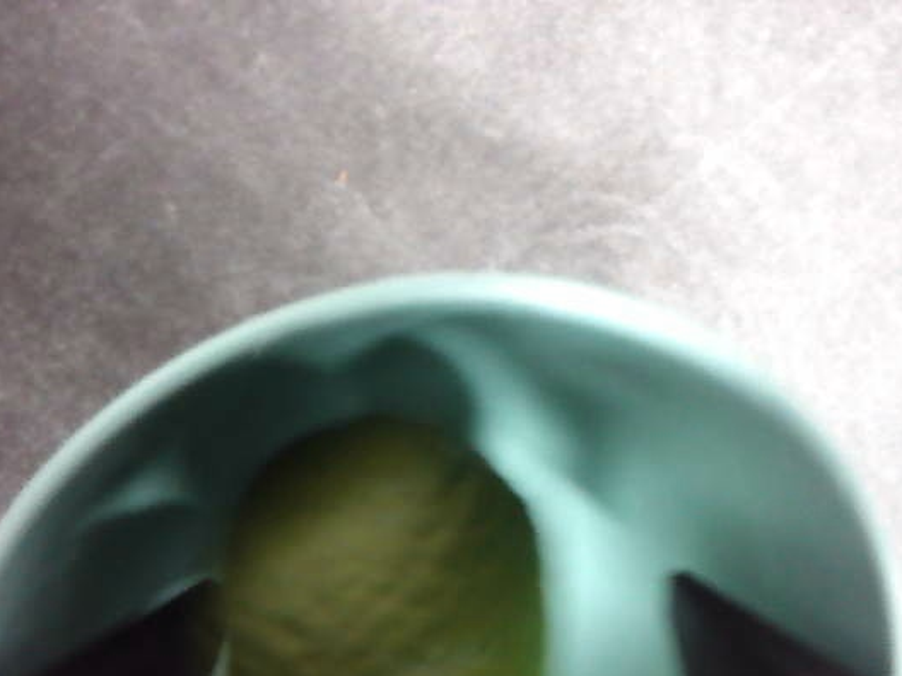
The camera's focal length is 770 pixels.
Input: How far does the avocado sit to either side of the jaws? Tell me briefly.
Output: Just about 0.9 cm left.
